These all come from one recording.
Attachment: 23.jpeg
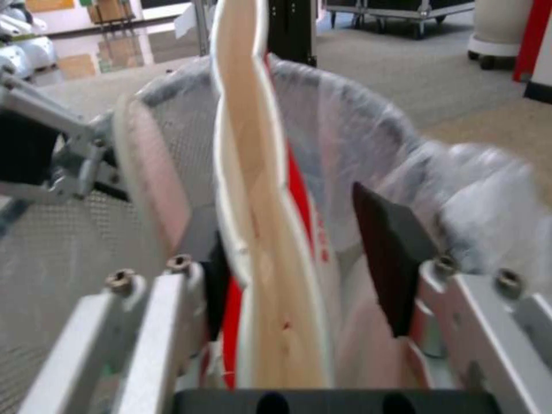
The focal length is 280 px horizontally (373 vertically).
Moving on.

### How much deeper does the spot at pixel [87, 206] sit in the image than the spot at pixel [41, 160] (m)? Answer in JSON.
{"result_m": 0.036}

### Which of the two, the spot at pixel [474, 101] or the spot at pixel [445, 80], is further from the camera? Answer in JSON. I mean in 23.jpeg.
{"result": "spot at pixel [445, 80]"}

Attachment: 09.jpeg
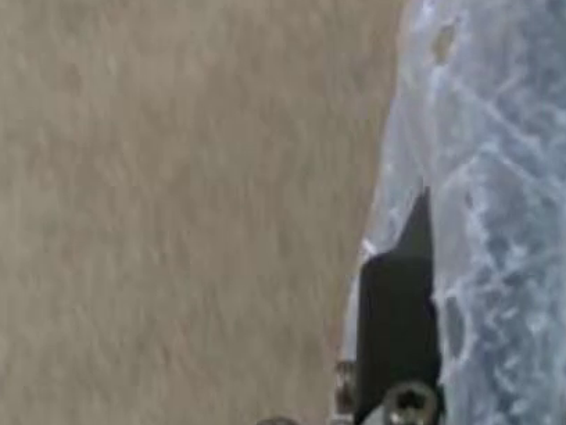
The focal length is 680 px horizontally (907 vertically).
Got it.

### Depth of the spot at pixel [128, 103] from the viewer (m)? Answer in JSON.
{"result_m": 0.416}

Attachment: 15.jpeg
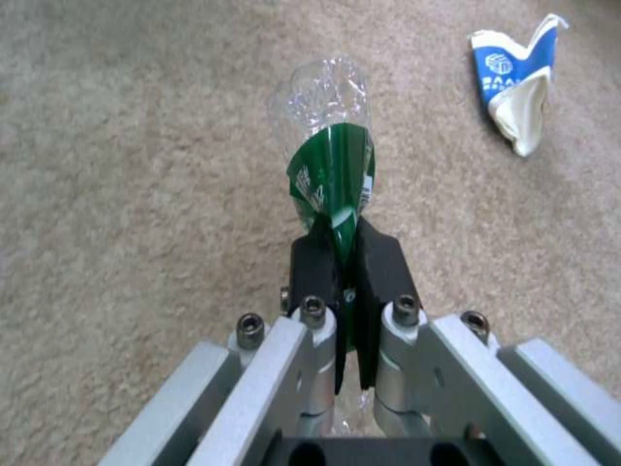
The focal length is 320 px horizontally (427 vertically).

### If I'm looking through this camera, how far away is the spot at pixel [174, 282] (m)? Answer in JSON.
{"result_m": 0.178}

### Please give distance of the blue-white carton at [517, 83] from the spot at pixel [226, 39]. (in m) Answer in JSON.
{"result_m": 0.274}

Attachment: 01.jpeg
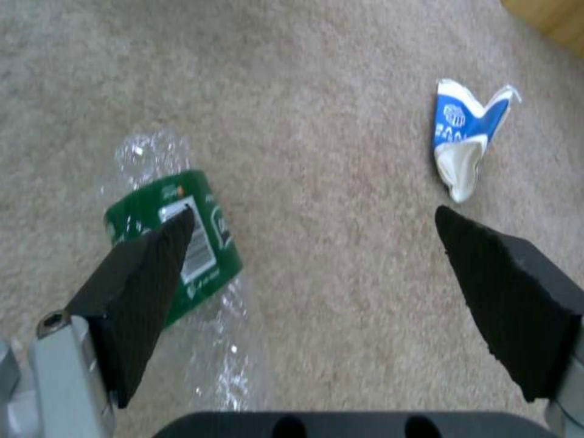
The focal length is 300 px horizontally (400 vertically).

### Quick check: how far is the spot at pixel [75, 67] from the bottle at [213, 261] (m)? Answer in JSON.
{"result_m": 0.169}

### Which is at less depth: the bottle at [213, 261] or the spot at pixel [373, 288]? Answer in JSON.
{"result": "bottle at [213, 261]"}

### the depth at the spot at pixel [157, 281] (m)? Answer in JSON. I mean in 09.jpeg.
{"result_m": 0.384}

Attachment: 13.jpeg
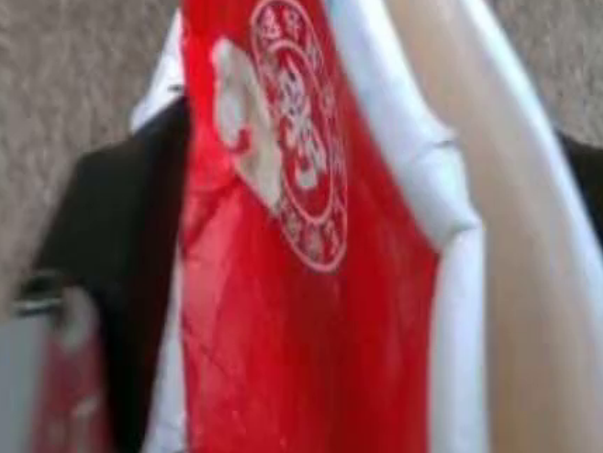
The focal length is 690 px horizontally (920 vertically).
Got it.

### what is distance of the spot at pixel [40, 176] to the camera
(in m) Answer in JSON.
{"result_m": 0.172}

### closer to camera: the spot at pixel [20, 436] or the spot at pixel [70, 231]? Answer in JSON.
{"result": "spot at pixel [20, 436]"}

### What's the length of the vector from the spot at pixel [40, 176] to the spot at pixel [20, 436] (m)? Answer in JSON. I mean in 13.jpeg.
{"result_m": 0.118}

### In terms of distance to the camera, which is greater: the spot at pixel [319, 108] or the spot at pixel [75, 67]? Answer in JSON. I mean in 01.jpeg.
{"result": "spot at pixel [319, 108]"}

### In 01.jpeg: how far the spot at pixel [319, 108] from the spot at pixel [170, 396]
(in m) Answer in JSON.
{"result_m": 0.246}

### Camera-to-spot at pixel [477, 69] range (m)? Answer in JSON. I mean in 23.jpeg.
{"result_m": 1.532}

